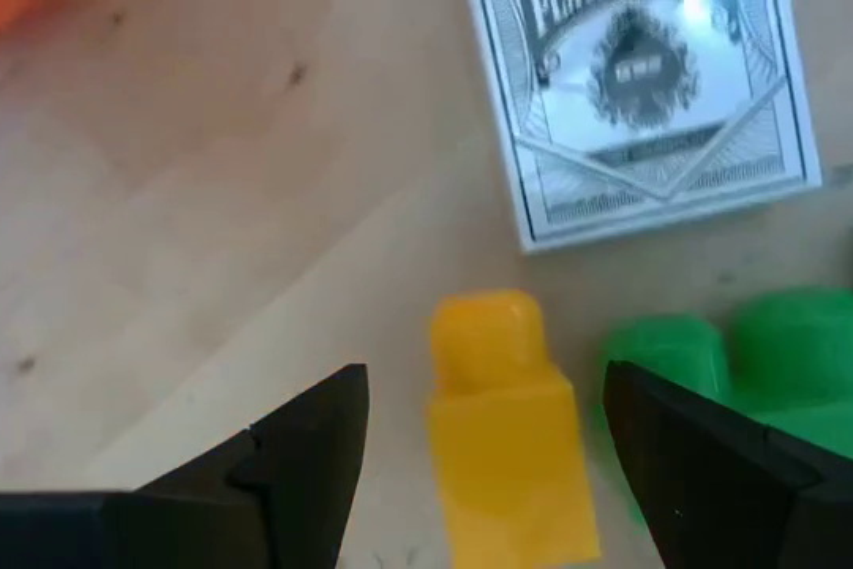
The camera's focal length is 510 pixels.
When swapping the small yellow plastic block at column 503, row 427 and the green studded plastic block at column 781, row 356, which object travels toward the right of the frame: the green studded plastic block at column 781, row 356 or the small yellow plastic block at column 503, row 427?
Answer:
the small yellow plastic block
If someone meant to list the green studded plastic block at column 781, row 356 and the white patterned picture card at column 651, row 108 from left to right but mistakenly went right to left, which would they name first, the green studded plastic block at column 781, row 356 or the white patterned picture card at column 651, row 108?
Answer:
the green studded plastic block
Is a rightward sweep from the image centre the one that risks meeting the white patterned picture card at column 651, row 108?
Answer:
yes
